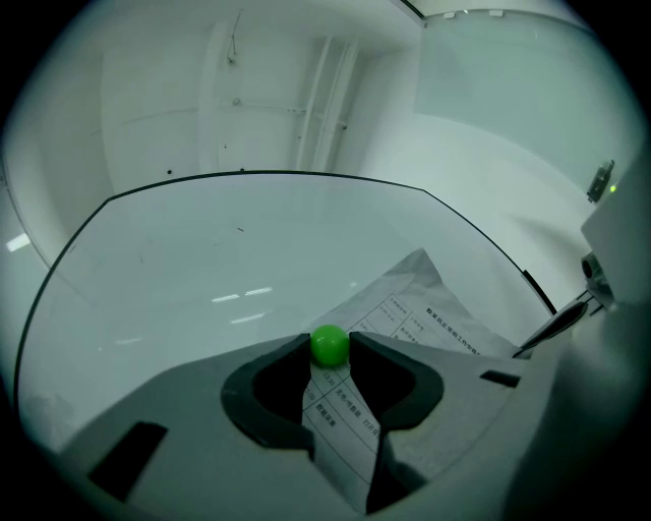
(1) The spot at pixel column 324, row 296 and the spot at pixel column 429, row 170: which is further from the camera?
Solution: spot at pixel column 429, row 170
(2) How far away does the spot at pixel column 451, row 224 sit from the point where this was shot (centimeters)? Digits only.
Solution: 38.5
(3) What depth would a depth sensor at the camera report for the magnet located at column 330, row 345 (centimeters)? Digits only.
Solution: 10.3
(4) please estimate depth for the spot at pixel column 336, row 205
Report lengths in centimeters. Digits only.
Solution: 28.2
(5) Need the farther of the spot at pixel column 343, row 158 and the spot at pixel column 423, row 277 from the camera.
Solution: spot at pixel column 343, row 158
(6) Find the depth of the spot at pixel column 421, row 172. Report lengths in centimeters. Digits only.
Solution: 102.3
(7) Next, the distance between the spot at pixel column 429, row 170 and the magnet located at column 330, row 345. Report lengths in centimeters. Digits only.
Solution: 138.3
